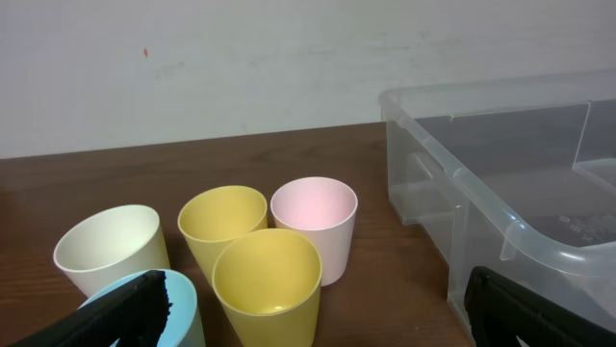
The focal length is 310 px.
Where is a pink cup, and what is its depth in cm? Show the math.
Location: (315, 200)
Edges: (293, 181), (349, 252)
Span in pixels = √((349 - 293)² + (252 - 181)²) = 90 px
Actual span ≈ 8.5 cm
Distance = focal length · actual span / span in pixels = 310 · 8.5 / 90 = 29.3 cm
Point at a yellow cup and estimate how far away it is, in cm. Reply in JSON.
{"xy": [223, 213], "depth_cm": 31.4}
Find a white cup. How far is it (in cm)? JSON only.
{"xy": [112, 247], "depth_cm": 28.4}
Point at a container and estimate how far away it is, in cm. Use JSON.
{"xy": [501, 145], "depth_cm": 40.7}
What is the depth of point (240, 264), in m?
0.243
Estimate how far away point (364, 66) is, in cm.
55.9
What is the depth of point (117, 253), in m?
0.288
